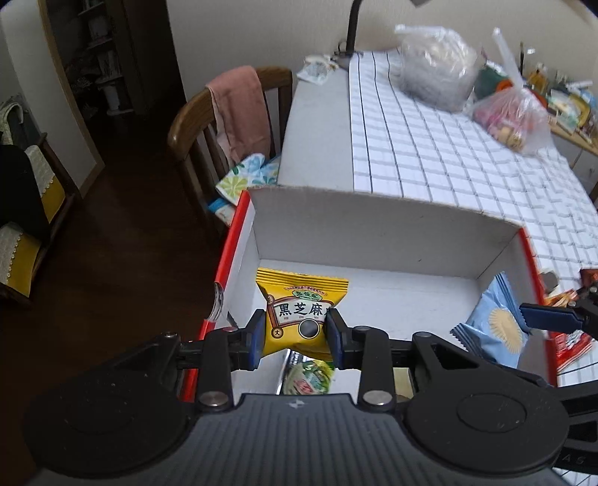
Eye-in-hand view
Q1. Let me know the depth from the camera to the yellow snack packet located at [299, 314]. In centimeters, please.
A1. 14.1

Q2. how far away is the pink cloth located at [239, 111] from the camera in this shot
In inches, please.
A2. 24.8

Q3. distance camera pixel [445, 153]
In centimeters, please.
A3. 45.1

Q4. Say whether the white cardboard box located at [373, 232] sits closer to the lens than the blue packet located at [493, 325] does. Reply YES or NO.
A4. NO.

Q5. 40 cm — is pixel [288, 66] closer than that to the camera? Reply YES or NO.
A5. NO.

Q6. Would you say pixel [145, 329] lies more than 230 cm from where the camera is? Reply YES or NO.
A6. NO.

